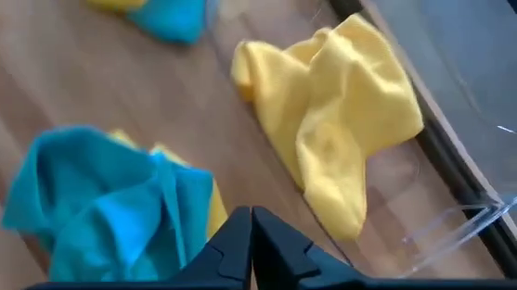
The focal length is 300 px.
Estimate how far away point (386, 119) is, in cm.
28.3
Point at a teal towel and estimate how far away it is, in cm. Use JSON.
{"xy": [171, 18], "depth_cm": 29.0}
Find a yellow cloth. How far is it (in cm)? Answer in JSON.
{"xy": [328, 91], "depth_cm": 27.2}
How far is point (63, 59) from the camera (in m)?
0.308
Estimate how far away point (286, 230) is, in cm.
8.4
